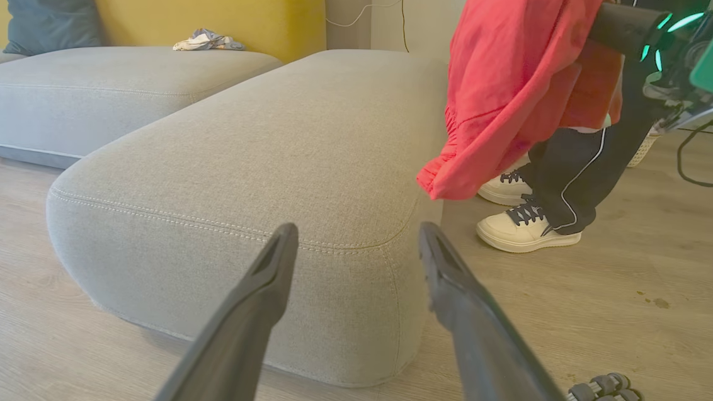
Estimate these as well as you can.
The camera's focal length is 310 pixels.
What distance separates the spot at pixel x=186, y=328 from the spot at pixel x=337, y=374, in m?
About 0.233 meters.
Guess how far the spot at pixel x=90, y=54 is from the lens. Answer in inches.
About 42.2 inches.
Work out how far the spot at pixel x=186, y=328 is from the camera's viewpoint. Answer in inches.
About 18.0 inches.
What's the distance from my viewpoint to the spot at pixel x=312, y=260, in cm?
About 33.4 centimeters.
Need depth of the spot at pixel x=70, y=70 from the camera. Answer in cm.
About 90.0 centimeters.
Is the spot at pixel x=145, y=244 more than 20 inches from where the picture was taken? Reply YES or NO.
NO.
